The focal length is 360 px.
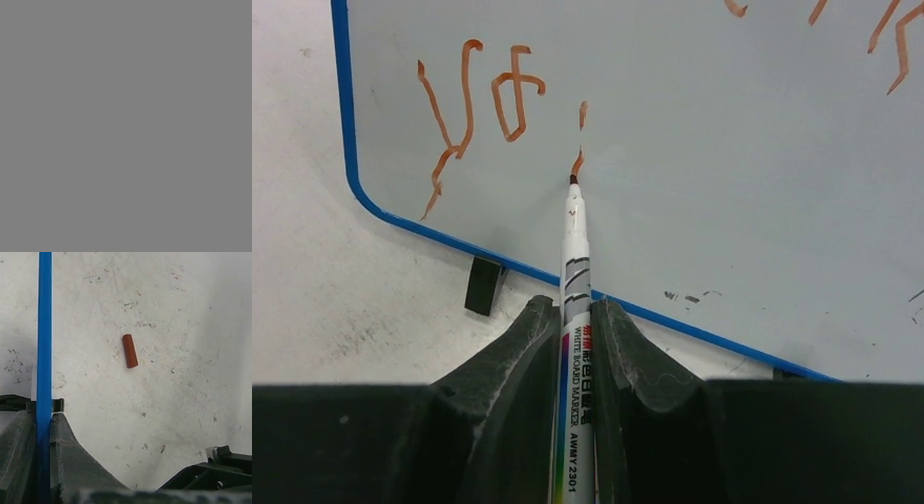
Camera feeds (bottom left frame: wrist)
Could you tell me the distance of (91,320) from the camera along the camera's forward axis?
42.5cm

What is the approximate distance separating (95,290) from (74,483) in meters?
0.391

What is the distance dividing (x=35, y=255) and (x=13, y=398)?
182 mm

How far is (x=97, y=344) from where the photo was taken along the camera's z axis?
0.419 m

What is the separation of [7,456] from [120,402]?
32.2 centimetres

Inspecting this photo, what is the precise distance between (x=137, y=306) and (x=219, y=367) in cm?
14.3

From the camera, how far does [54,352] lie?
384 millimetres

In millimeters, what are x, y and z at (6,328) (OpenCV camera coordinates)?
(-127, -53, 361)

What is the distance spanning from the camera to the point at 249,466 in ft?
0.892

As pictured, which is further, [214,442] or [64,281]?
[214,442]

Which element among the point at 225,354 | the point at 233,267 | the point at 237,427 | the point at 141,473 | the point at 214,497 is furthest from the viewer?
the point at 233,267

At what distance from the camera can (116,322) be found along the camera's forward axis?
44.5cm

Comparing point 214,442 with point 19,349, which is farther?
point 214,442

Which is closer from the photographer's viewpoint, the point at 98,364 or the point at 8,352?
the point at 8,352

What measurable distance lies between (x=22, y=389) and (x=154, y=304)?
22.7 cm

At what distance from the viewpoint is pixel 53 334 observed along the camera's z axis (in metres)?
0.391

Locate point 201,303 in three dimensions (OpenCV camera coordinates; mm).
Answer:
(105, -108, 542)

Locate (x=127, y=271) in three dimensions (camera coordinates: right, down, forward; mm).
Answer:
(1, -142, 483)

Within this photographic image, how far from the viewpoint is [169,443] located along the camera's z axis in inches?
16.94

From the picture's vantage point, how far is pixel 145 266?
1.654ft

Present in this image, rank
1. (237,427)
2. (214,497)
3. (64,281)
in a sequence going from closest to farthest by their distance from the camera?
(214,497), (64,281), (237,427)

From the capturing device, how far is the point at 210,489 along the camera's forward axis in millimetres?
279

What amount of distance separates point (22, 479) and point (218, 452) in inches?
9.33
